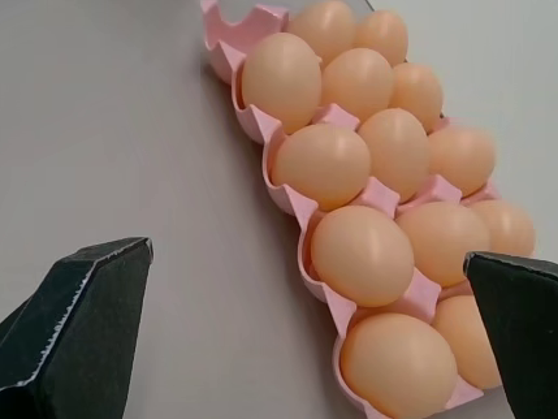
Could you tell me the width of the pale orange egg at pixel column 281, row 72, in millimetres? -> Around 40 millimetres across.
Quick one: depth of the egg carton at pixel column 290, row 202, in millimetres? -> 212 millimetres.
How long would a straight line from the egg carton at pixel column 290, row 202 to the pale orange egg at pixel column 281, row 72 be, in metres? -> Roughly 0.067 metres.
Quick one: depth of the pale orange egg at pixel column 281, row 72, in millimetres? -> 238 millimetres.
